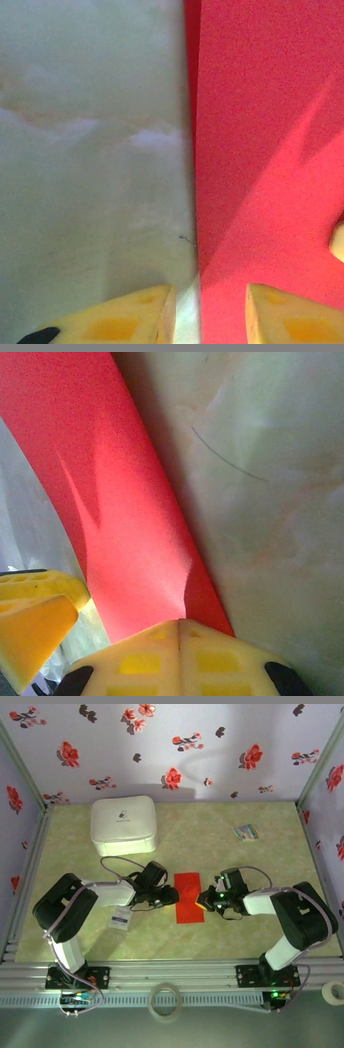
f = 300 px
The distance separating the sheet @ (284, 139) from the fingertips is 2.2 inches.
